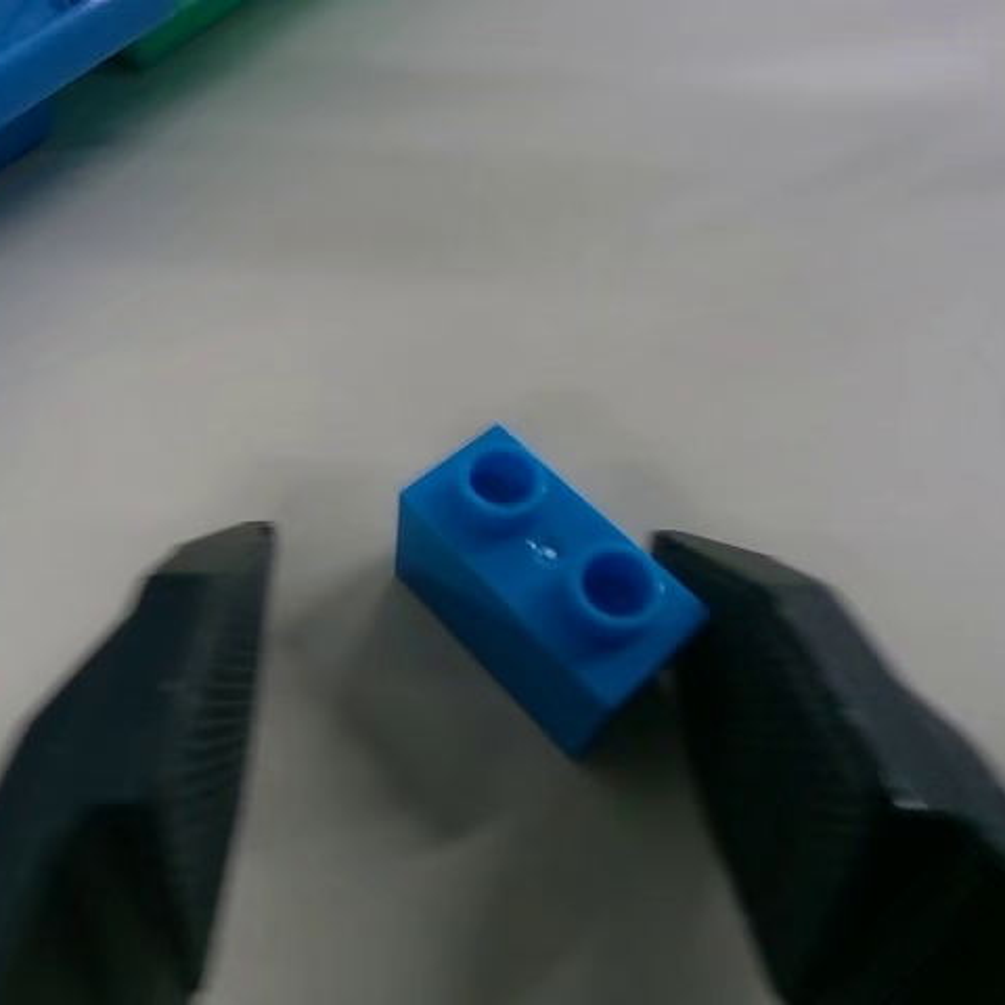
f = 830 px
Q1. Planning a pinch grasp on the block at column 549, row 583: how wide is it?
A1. 3.2 centimeters

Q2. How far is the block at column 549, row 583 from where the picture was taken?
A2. 8.5 centimeters

